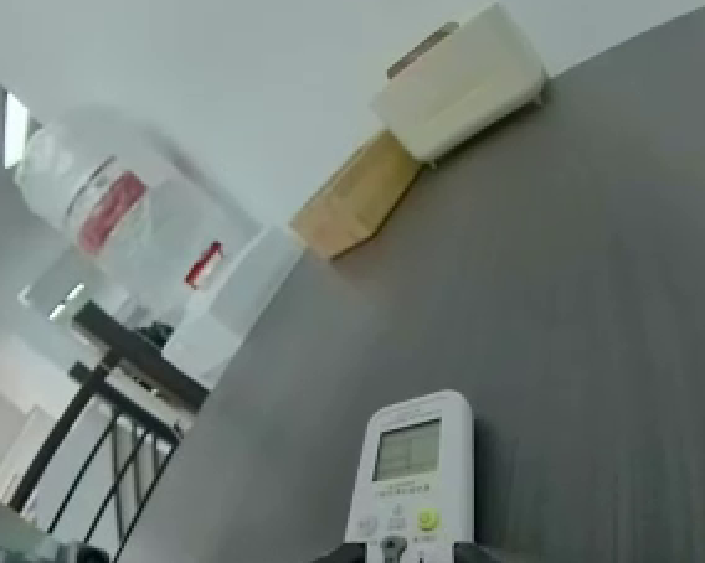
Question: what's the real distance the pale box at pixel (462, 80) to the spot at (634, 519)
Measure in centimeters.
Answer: Approximately 47.1 cm

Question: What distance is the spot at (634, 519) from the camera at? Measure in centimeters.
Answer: Approximately 7.7 cm

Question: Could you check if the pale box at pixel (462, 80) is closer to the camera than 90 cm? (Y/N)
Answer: Y

